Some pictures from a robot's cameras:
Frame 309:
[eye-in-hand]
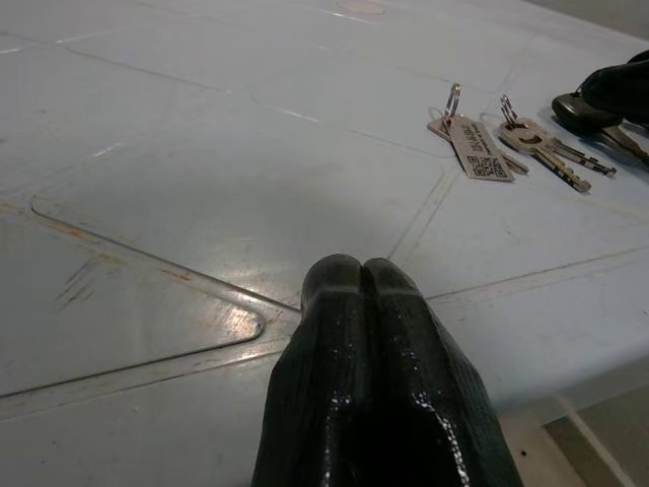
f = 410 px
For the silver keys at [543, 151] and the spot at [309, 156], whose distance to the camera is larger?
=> The silver keys at [543, 151].
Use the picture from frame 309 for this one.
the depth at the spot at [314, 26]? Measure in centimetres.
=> Around 31 centimetres.
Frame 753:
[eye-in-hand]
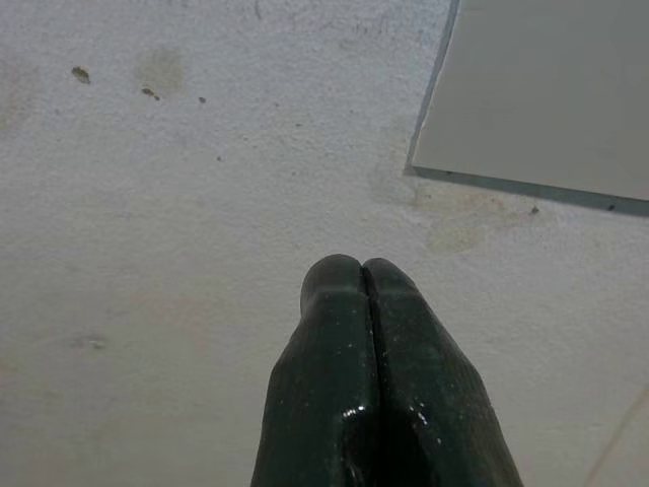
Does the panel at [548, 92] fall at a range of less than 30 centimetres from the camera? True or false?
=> True.
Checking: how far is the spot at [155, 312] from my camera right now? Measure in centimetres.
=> Around 28 centimetres.
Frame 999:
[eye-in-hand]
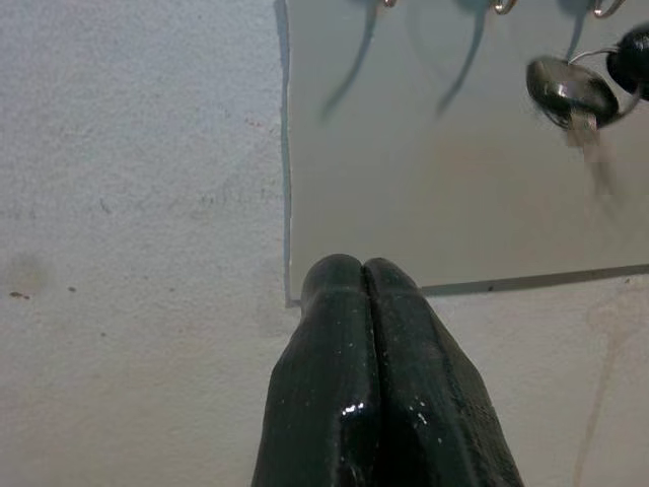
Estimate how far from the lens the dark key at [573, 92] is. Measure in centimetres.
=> Around 15 centimetres.
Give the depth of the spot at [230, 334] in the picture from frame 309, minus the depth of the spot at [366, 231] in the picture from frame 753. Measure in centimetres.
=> -16 centimetres.
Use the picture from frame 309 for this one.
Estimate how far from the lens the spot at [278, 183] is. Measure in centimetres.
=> Around 15 centimetres.
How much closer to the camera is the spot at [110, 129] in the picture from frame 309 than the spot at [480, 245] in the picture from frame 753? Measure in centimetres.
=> 11 centimetres.
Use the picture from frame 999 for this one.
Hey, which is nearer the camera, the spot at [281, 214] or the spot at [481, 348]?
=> The spot at [281, 214].
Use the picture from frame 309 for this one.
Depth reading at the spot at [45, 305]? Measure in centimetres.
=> Around 10 centimetres.
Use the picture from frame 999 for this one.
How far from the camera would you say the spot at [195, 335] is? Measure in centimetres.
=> Around 25 centimetres.
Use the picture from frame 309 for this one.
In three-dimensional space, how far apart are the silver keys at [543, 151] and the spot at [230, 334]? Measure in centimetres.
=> Around 17 centimetres.
